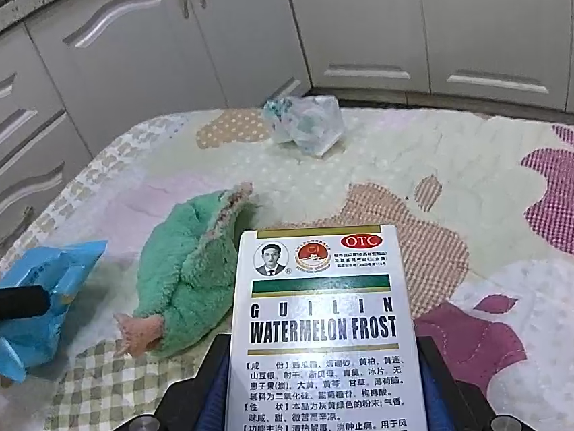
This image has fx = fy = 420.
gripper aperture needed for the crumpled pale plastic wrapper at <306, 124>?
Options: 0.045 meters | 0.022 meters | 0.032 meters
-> 0.045 meters
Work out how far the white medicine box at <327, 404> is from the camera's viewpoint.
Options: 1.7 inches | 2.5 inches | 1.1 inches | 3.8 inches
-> 3.8 inches
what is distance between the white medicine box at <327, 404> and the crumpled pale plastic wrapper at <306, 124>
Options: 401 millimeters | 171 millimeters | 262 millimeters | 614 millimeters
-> 262 millimeters
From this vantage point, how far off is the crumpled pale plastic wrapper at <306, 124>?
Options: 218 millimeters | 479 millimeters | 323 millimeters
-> 323 millimeters
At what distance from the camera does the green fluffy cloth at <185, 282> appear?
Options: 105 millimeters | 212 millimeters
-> 212 millimeters
